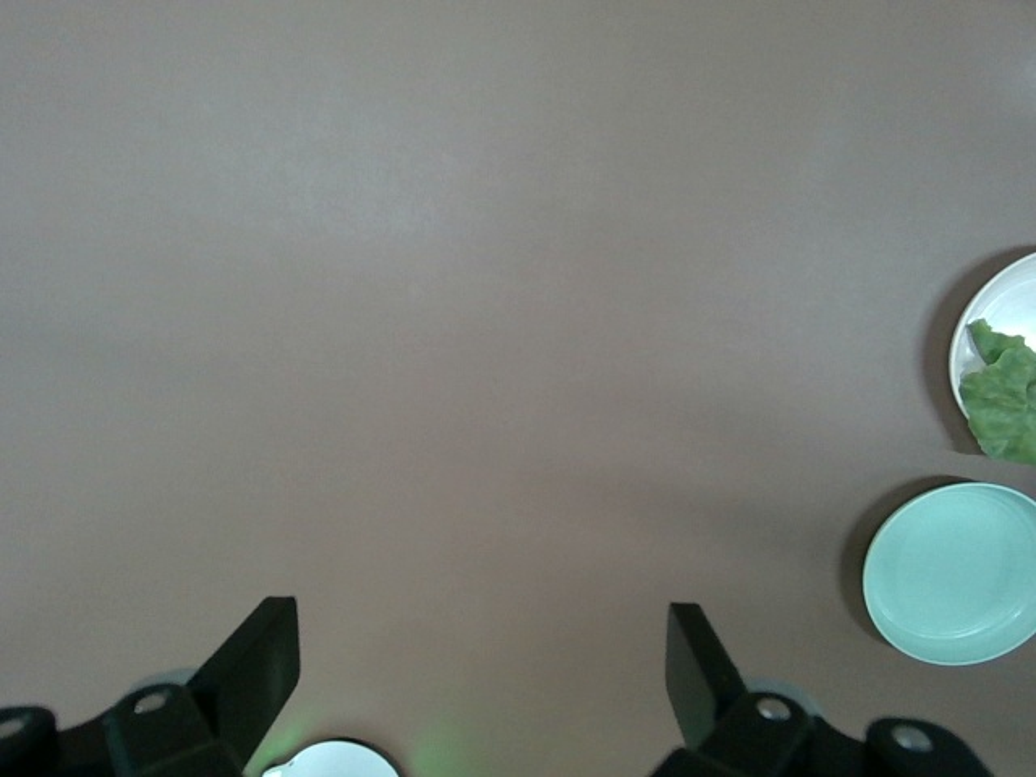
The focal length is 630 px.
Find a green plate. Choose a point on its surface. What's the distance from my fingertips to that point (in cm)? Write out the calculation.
Where the fingertips would meet: pixel (483, 632), depth ~ 16.4 cm
Green plate: pixel (951, 562), depth ~ 63.4 cm
Forward = object depth - fingertip depth = 63.4 - 16.4 = 47.0 cm
Right of the fingertips ~ 44.7 cm
Down from the fingertips ~ 10.8 cm
Total distance = sqrt(forward**2 + right**2 + down**2) = sqrt(47.0**2 + 44.7**2 + 10.8**2) = 65.8 cm
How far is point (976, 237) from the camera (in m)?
0.589
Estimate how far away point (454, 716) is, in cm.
68.2
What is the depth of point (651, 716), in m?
0.677
